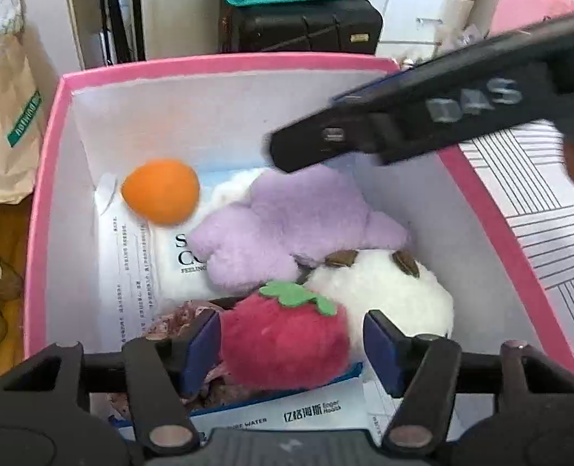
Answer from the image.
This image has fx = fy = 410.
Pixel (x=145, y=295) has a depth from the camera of 9.4 inches.
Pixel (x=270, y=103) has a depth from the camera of 9.7 inches.
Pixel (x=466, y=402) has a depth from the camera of 8.6 inches.
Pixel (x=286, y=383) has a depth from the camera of 6.4 inches.
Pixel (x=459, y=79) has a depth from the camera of 3.3 inches.
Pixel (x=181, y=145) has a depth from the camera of 10.0 inches.
